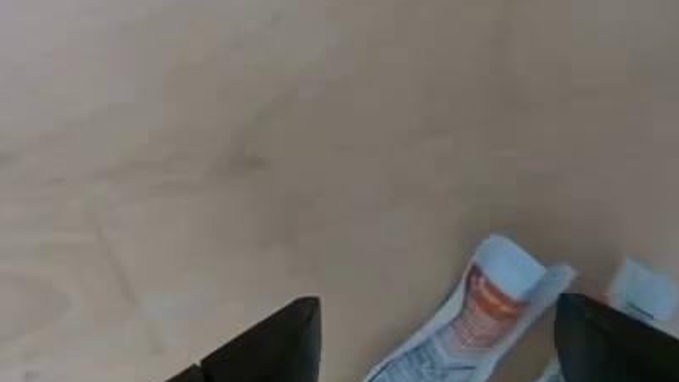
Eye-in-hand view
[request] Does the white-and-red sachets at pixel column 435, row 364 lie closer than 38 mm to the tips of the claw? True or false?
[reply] true
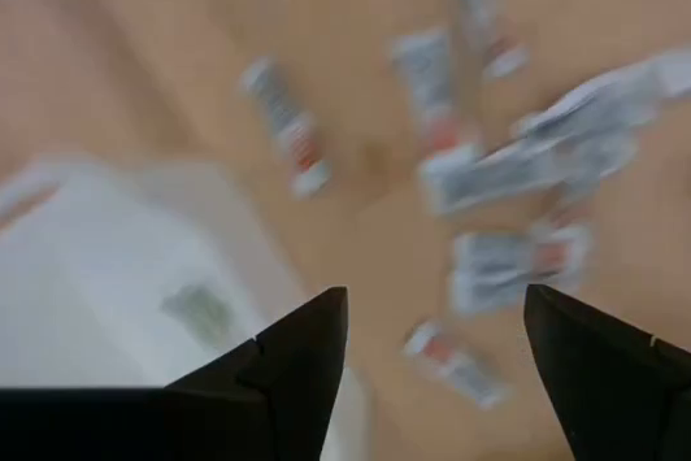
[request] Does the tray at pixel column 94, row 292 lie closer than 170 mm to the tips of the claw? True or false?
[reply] false
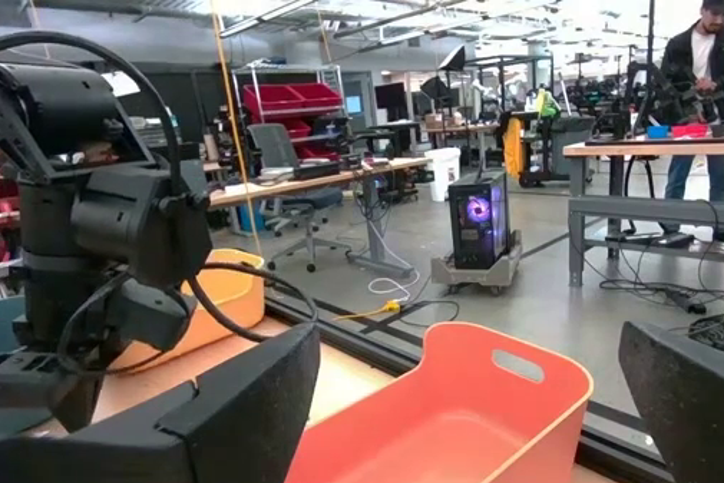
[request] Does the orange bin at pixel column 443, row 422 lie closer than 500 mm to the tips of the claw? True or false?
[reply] true
